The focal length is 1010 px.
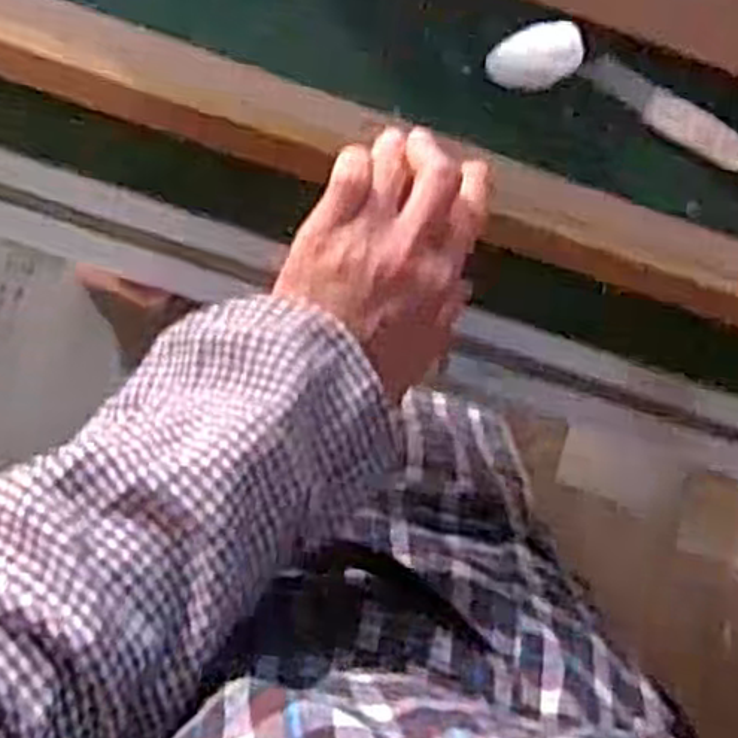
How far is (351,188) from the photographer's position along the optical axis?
407 millimetres

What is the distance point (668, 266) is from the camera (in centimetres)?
53.9

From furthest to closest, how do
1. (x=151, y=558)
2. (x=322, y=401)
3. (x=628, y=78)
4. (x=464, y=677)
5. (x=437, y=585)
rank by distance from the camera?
(x=628, y=78)
(x=437, y=585)
(x=464, y=677)
(x=322, y=401)
(x=151, y=558)

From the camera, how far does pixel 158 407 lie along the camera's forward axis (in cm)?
40.7

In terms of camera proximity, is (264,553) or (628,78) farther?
(628,78)

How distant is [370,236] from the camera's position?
0.406 m

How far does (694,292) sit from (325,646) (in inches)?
10.54

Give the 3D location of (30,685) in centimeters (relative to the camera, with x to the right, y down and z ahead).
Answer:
(-10.1, 9.2, 32.4)

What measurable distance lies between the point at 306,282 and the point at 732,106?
0.369 m

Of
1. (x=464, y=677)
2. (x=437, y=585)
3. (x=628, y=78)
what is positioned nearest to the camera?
(x=464, y=677)

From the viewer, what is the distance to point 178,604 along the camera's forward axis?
1.171ft

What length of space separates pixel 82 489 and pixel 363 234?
14.2 cm

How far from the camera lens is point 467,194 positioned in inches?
17.14

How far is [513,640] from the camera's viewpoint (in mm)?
454

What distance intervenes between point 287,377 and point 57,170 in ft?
0.823

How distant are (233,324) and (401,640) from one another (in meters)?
0.144

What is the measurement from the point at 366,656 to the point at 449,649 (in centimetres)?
3.7

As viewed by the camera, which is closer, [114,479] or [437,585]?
[114,479]

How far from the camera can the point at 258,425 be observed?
0.364m

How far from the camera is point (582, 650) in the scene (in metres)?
0.472

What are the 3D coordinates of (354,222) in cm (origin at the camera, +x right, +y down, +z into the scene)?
(-0.6, -6.0, 40.7)

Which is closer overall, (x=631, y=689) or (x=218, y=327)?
(x=218, y=327)

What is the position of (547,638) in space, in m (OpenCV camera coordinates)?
(0.078, 0.114, 0.460)
